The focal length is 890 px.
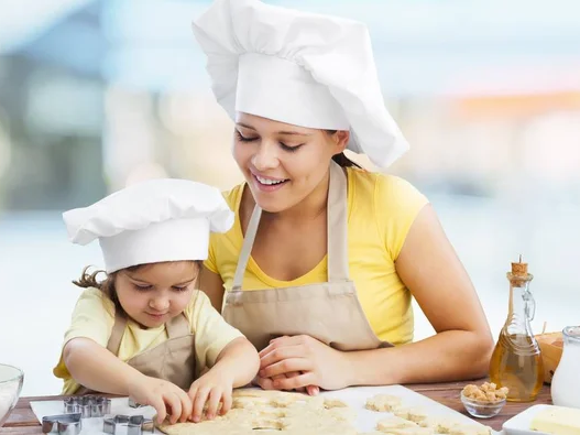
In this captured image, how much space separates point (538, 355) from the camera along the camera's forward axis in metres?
1.65

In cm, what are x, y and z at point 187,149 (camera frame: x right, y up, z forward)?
(-50, 33, 431)

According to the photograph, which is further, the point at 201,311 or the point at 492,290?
the point at 492,290

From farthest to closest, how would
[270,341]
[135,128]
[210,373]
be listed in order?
1. [135,128]
2. [270,341]
3. [210,373]

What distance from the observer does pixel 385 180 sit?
6.71 ft

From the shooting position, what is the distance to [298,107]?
1.83 meters

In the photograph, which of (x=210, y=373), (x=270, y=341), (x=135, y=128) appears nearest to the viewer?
(x=210, y=373)

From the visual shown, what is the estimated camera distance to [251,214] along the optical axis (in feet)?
6.82

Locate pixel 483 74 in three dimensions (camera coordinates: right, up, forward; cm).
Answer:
(102, 76, 467)

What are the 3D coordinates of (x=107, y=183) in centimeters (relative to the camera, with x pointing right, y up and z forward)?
(-87, 16, 422)

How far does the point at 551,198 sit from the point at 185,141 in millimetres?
2063

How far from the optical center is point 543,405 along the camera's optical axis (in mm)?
1520

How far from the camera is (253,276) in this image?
2002 mm

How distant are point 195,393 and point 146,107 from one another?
9.50ft

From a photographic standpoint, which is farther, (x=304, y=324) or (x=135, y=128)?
(x=135, y=128)

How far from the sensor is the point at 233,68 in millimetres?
2004

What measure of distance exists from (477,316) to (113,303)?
78 centimetres

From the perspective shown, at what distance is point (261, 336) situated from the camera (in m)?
1.95

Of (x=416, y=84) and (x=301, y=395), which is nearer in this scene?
(x=301, y=395)

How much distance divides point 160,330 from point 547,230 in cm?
366

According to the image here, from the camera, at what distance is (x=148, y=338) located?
1777 millimetres

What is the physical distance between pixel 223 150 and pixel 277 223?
2.38 meters

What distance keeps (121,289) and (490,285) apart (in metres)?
3.52
